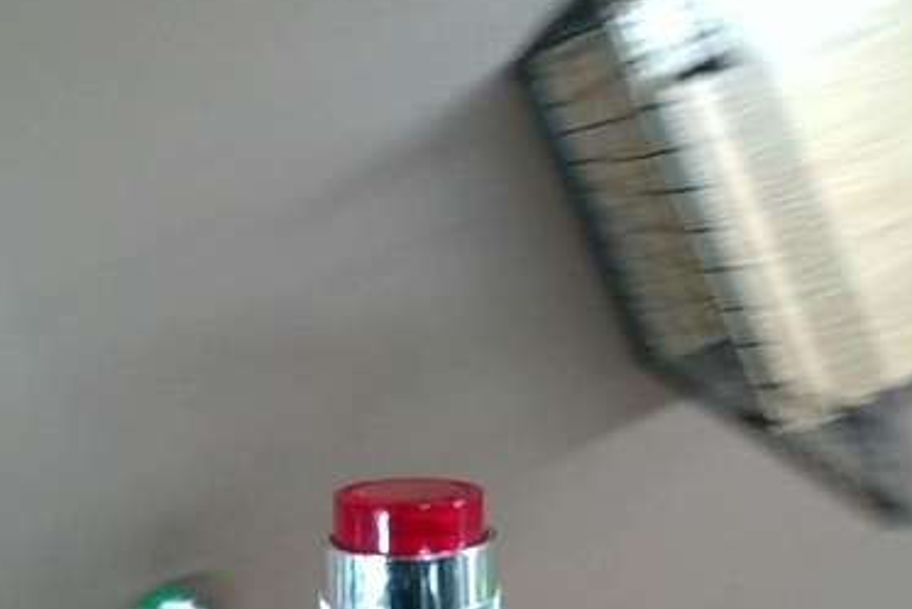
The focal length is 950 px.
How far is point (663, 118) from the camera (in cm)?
28.6
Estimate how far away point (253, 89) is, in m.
0.423
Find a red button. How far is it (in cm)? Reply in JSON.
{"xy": [385, 517], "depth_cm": 14.0}
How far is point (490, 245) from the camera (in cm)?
45.2
